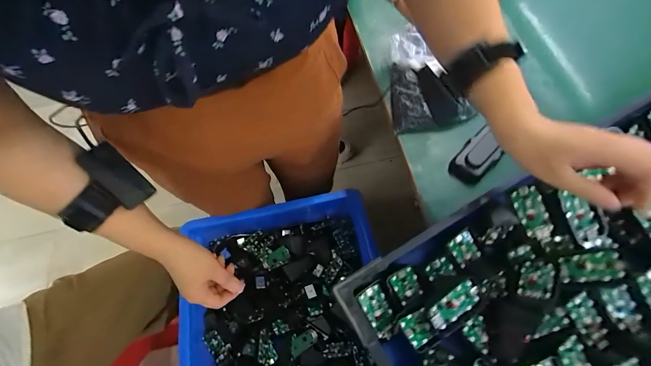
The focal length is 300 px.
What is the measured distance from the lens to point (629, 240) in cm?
37.0

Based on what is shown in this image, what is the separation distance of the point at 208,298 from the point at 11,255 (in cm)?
122.0

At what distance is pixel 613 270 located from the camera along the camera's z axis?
32.6cm

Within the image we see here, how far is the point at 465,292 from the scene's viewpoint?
34.0cm

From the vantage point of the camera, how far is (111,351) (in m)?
0.57

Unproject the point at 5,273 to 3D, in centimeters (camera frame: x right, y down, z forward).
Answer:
(-114.0, 32.1, 106.9)

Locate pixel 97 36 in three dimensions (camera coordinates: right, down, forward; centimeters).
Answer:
(-12.6, -8.1, 16.6)

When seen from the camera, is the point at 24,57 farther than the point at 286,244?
No

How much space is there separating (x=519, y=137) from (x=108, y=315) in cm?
74.0

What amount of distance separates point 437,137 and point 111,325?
27.49 inches

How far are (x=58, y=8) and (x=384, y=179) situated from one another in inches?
42.38

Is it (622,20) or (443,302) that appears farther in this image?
(622,20)

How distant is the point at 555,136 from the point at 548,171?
0.107ft

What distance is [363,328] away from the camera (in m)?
0.32

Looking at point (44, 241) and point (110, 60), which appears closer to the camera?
point (110, 60)

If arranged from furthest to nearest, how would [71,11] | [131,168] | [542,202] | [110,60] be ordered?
[542,202] > [131,168] > [110,60] > [71,11]

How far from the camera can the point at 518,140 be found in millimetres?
288

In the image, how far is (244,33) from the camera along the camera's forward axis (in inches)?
7.92

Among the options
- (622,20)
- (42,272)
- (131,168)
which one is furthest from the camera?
(42,272)

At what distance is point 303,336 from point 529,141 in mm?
555

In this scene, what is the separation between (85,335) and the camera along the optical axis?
546mm

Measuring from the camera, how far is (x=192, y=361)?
549 mm

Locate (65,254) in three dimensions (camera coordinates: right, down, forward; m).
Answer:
(-0.933, 0.256, 1.076)
